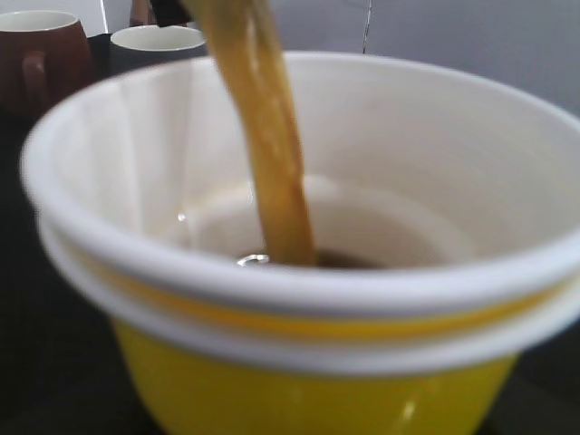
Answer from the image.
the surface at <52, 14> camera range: 38.0 centimetres.
